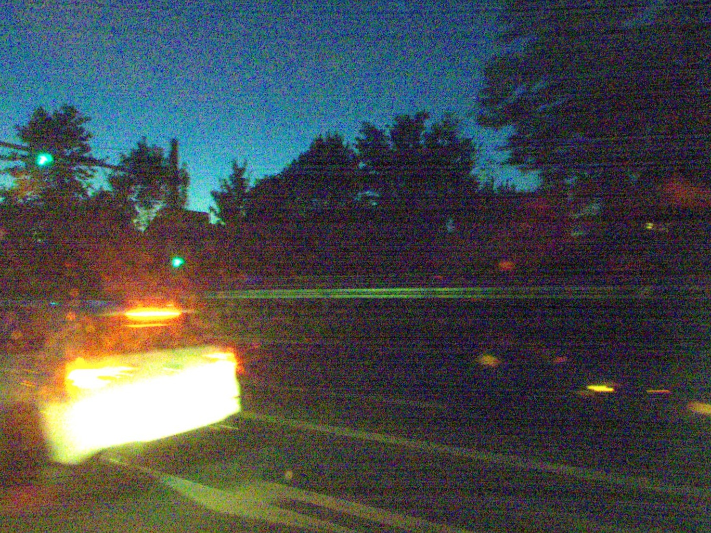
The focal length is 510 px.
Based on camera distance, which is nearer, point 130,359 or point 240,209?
point 130,359

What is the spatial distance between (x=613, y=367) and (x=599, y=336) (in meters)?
1.36

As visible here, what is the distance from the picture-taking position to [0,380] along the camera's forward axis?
162 inches

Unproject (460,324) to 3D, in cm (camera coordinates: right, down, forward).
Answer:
(297, 160, 1436)

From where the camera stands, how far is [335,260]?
4563cm

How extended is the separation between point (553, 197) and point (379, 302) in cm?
736

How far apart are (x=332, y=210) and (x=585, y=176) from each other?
31020 mm

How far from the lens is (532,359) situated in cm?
1185

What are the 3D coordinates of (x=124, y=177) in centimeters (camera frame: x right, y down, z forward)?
(-1294, -477, 2912)

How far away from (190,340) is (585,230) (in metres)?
15.0

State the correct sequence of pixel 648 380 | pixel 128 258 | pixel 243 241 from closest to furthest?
pixel 648 380 → pixel 243 241 → pixel 128 258

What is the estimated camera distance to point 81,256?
117 ft

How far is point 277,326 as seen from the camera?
1726 centimetres

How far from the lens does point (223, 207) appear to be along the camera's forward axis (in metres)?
26.1

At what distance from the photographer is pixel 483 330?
1374 cm

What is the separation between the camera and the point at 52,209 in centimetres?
3356

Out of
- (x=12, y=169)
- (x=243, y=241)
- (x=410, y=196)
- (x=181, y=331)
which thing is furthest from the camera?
(x=410, y=196)

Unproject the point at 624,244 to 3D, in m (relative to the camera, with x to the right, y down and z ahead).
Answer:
(8.55, -0.67, 16.10)

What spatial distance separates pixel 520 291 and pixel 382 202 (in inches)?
1182

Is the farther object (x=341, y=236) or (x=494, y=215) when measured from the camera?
(x=341, y=236)

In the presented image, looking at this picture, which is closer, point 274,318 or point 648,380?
point 648,380

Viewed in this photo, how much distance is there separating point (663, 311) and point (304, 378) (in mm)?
8899

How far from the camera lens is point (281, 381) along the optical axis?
28.7 feet
